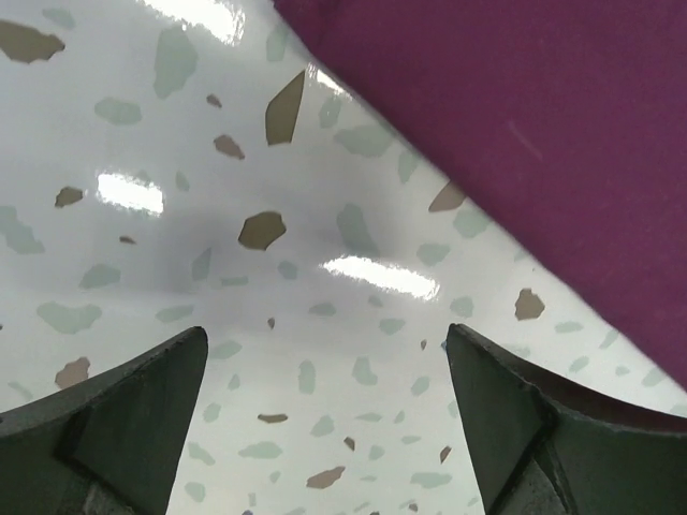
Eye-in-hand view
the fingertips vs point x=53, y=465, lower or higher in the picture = Higher.
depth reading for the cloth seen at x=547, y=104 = 160 mm.
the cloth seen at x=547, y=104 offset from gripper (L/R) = Right 85 mm.
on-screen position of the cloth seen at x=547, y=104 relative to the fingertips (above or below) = Above.
